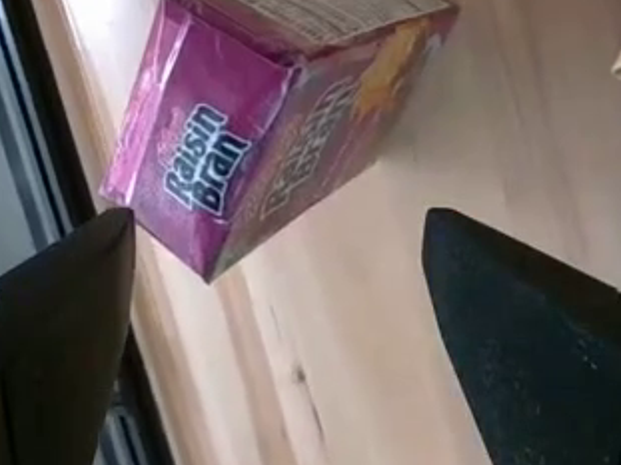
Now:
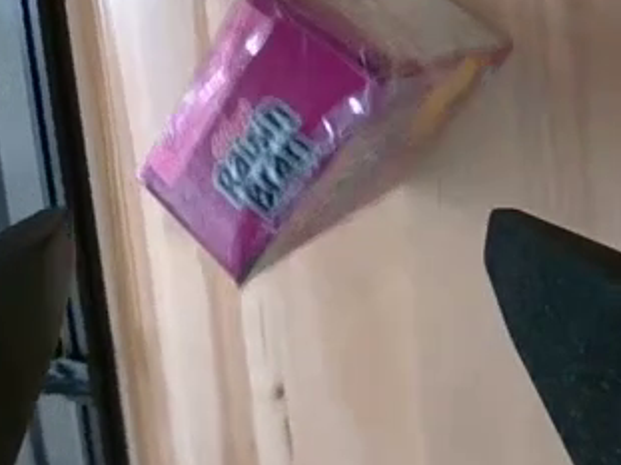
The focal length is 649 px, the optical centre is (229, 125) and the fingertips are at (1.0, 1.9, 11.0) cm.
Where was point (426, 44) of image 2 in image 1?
[348, 25]
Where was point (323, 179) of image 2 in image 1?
[262, 172]
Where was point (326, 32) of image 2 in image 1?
[236, 31]
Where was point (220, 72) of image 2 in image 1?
[152, 83]
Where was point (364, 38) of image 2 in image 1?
[275, 31]
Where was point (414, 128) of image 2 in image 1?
[359, 105]
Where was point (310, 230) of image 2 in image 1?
[279, 218]
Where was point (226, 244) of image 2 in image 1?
[187, 246]
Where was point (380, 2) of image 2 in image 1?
out of view
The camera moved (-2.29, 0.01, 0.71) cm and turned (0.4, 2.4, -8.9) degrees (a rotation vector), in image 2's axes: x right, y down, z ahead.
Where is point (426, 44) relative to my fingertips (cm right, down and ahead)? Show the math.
In image 1: (348, 25)
Lens distortion: small
With the camera's turn undone = (348, 25) rotated by (-0.4, -2.4, 8.9) degrees = (334, 48)
Disparity in x = 334 - 426 = -92 px
Pixels from centre = 334 - 229 = 105 px
Depth = (focal length * move right - pixels from centre * move ahead) / disparity = (649 * (-2.29) - 105 * 0.71) / (-92) = (-1486.21 - 74.55) / (-92) = -1560.76 / (-92) = 17.0 cm
Right of the camera = (x - centre x) * depth / focal length = (426 - 229) * 17.0 / 649 = 5.2 cm
Down from the camera = (y - centre y) * depth / focal length = (44 - 125) * 17.0 / 649 = -2.1 cm
Offset = (right, down, depth) - fingertips = (5.2, -2.1, 17.0) - (1.0, 1.9, 11.0) = (4.2, -4.0, 6.0) cm
Between the fingers? no
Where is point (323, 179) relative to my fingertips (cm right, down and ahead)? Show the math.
In image 1: (262, 172)
Lens distortion: small
With the camera's turn undone = (262, 172) rotated by (-0.4, -2.4, 8.9) degrees = (227, 179)
Disparity in x = 227 - 323 = -96 px
Pixels from centre = 227 - 229 = -2 px
Depth = (focal length * move right - pixels from centre * move ahead) / disparity = (649 * (-2.29) - (-2) * 0.71) / (-96) = (-1486.21 - (-1.42)) / (-96) = -1484.79 / (-96) = 15.5 cm
Right of the camera = (x - centre x) * depth / focal length = (323 - 229) * 15.5 / 649 = 2.2 cm
Down from the camera = (y - centre y) * depth / focal length = (179 - 125) * 15.5 / 649 = 1.3 cm
Offset = (right, down, depth) - fingertips = (2.2, 1.3, 15.5) - (1.0, 1.9, 11.0) = (1.2, -0.6, 4.5) cm
Between the fingers? no
